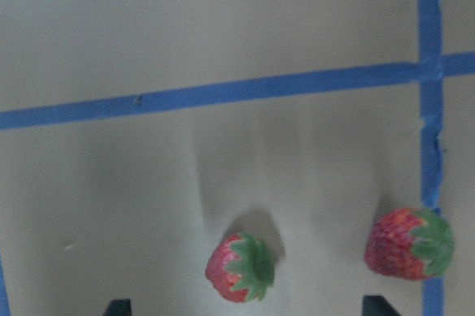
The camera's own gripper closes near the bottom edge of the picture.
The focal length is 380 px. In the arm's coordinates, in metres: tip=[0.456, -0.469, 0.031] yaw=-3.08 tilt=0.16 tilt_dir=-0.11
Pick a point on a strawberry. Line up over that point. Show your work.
Strawberry: at (411, 245)
Spot straight below the gripper: (245, 300)
Offset right in the image ≈ 0.067 m
Offset up in the image ≈ 0.027 m
Image right, in the arm's axes = (cos(yaw), sin(yaw)) = (cos(-3.08), sin(-3.08)) = (-0.998, -0.062)
Image up, in the arm's axes = (-sin(yaw), cos(yaw)) = (0.062, -0.998)
Move = offset right · image right + offset up · image up = 0.067 · (-0.998, -0.062) + 0.027 · (0.062, -0.998) = (-0.065, -0.031) m
Target = tip + move = (0.456, -0.469) + (-0.065, -0.031) = (0.391, -0.500) m
Length of the move = √((-0.065)² + (-0.031)²) = 0.072 m
Lined up to begin with (within 0.02 m)? 0.072 ≥ 0.02, so no
